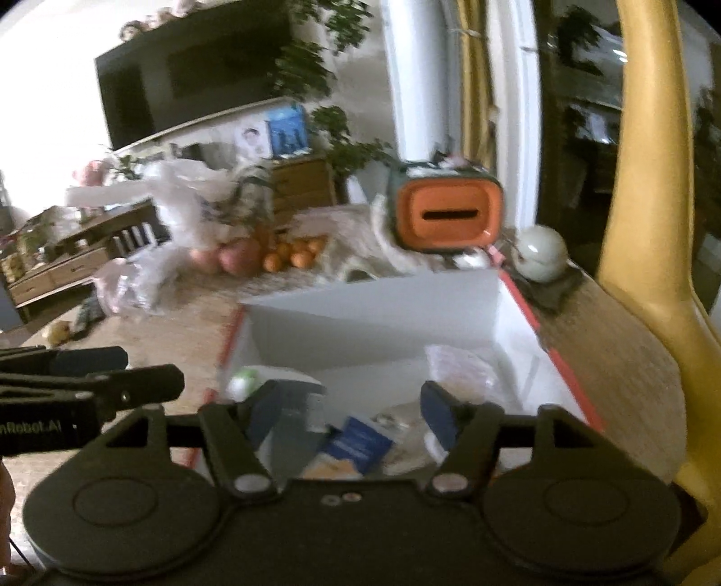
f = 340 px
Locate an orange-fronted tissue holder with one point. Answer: (449, 216)
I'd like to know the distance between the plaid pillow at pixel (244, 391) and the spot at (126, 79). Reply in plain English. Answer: I'd need a view that shows the plaid pillow, and this one doesn't.
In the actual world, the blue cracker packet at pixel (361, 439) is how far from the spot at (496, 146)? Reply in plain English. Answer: The segment joining the blue cracker packet at pixel (361, 439) and the spot at (496, 146) has a length of 5.2 feet.
